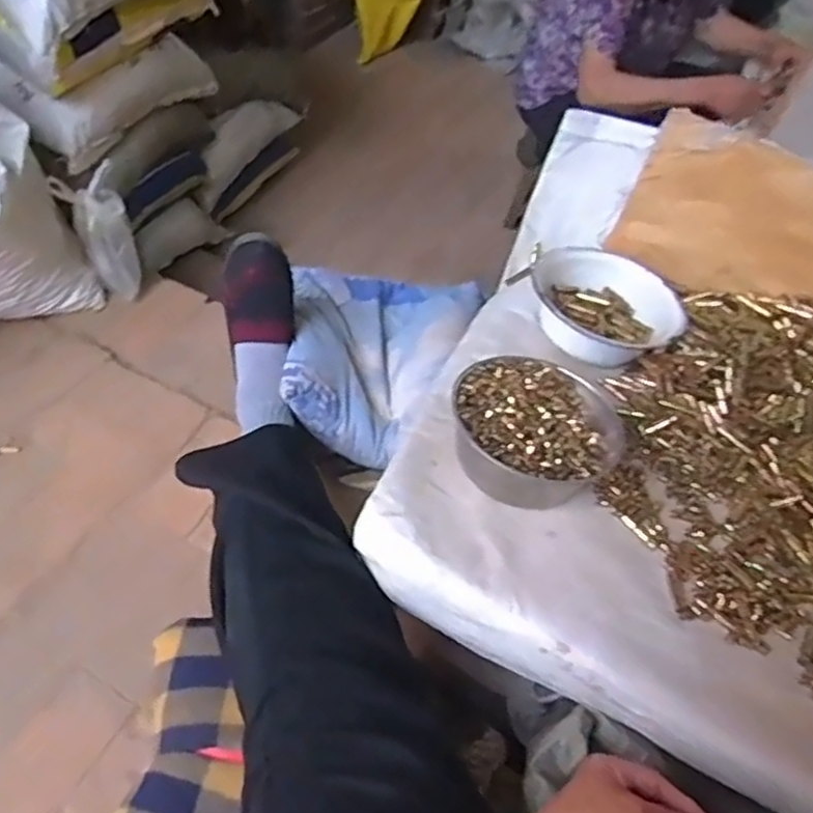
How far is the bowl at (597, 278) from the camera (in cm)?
86.2
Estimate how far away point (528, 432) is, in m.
0.67
